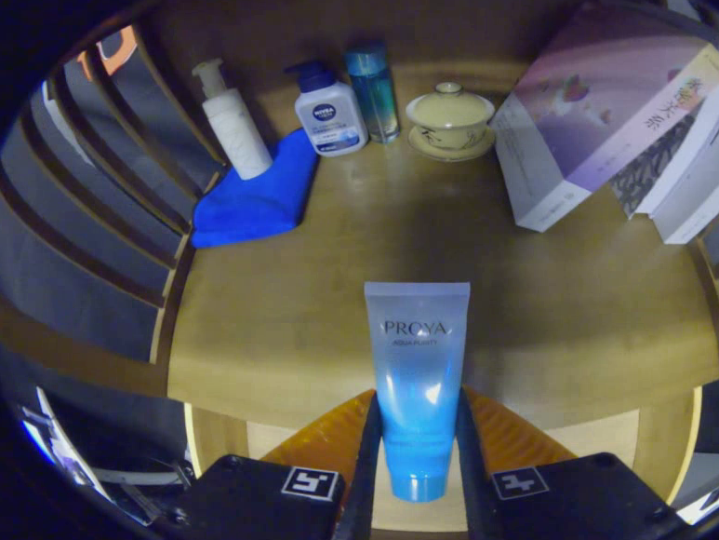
Input: Guess how far the folded blue cloth at (257, 199) is from the lens. Tell me briefly.
Output: Roughly 27.5 cm from the viewpoint.
Input: Is the saucer at (452, 155) in front of the wooden countertop at (564, 327), as seen from the camera? (Y/N)
Output: N
Input: Compared with the orange ribbed mat at (512, 438), is the dark blue pump at (312, 76) closer to the camera? (Y/N)
Output: N
Input: the depth at the white pump bottle at (232, 125)? Tell me briefly.
Output: Close to 26.4 cm.
Input: distance camera the surface at (193, 209)
Tell me briefly.
Output: Roughly 29.9 cm from the viewpoint.
Input: Guess how far the surface at (623, 240) is from the lens. Answer in a sentence.
Output: It's about 17.1 cm away.
